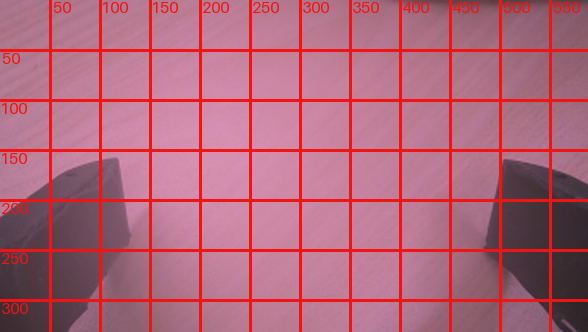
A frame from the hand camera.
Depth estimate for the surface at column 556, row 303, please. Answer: 7 centimeters
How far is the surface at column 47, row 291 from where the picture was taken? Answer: 6 centimeters
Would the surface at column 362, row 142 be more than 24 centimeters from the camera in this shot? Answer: no
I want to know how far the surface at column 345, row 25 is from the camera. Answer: 13 centimeters
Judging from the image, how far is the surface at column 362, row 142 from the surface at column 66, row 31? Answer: 11 centimeters
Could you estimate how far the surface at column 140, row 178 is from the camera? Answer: 10 centimeters
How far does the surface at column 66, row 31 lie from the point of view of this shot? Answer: 12 centimeters
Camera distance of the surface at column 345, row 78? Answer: 12 centimeters
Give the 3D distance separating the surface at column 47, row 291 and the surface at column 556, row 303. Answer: 9 centimeters
